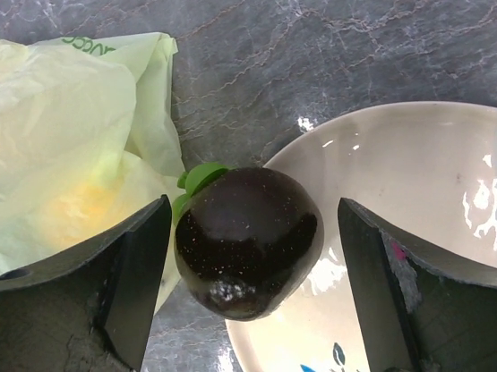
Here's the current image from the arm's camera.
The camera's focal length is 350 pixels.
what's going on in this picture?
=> a gripper's two dark fingers are around a dark, round fruit with green leafy bits, over the edge of a glossy pale plate, with a pale green bag beside it on a grey veined surface.
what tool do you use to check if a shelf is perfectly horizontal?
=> a spirit level
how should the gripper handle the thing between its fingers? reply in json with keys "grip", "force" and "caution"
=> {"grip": "hold it around the sides at its widest part", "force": "gentle to moderate", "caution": "the smooth, shiny skin could slip, and squeezing hard could bruise it"}
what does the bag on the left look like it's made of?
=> thin, translucent plastic
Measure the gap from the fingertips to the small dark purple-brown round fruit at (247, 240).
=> about 2.2cm
